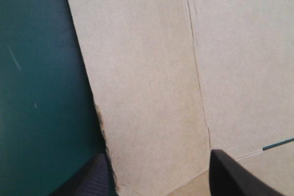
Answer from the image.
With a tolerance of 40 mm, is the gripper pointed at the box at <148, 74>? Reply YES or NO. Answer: YES
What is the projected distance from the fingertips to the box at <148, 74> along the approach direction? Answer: 101 mm or so.
